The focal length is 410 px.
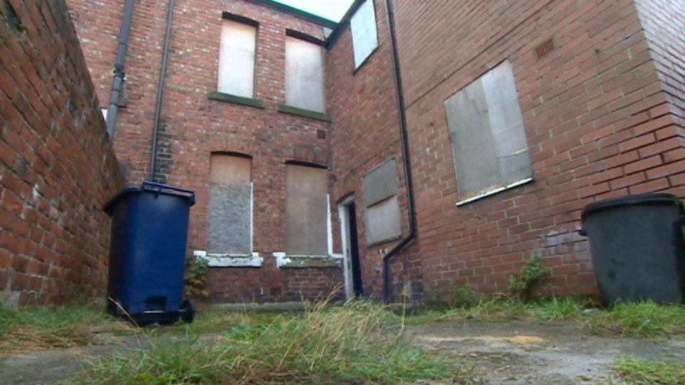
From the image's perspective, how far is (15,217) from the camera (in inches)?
109

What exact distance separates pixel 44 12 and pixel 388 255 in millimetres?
5649

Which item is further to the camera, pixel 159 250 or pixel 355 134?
pixel 355 134

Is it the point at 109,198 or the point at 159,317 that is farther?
the point at 109,198

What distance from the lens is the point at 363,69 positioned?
8.95m

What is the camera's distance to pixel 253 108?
9.55 meters

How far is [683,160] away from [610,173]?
571mm

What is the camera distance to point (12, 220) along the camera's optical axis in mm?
2730

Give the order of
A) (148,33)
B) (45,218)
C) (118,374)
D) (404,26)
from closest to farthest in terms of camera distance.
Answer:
(118,374) < (45,218) < (404,26) < (148,33)

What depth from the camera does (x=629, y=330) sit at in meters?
2.47

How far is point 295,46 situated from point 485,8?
630 cm

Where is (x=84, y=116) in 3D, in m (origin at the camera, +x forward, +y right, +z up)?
(4.35, -2.73, 0.80)

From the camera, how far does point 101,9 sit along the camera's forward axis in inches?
346

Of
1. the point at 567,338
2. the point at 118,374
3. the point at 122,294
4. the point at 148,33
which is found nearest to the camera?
the point at 118,374

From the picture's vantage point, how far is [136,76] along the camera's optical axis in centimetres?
865

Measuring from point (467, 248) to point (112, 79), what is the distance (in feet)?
25.1

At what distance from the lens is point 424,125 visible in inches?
251

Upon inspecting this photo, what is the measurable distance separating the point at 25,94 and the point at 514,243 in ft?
15.6

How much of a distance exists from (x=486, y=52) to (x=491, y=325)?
12.0 ft

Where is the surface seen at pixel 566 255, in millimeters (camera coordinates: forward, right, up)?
(4191, 2280, -644)

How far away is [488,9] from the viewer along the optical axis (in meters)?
5.43

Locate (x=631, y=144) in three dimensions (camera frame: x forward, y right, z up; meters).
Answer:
(3.72, 2.62, 0.44)

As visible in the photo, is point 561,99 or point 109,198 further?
point 109,198
